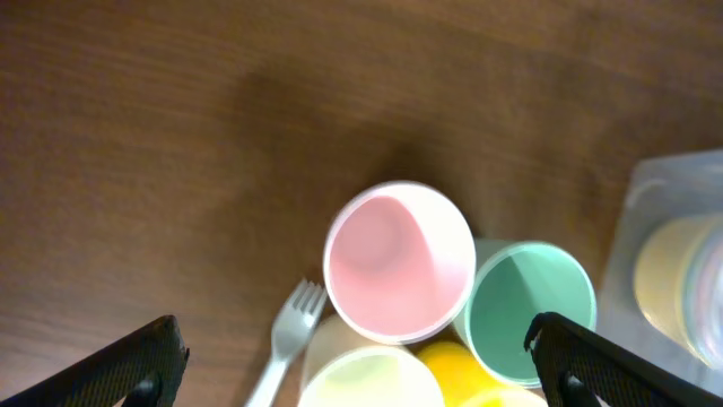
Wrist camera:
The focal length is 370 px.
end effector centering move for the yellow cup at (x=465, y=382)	59 mm to the right and 108 mm down
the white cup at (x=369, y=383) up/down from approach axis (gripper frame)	145 mm down
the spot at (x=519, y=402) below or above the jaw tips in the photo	below
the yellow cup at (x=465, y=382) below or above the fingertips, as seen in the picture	below
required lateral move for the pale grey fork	left
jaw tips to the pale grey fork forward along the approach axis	120 mm
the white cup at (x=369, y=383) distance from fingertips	174 mm
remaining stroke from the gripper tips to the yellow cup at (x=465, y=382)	70 mm
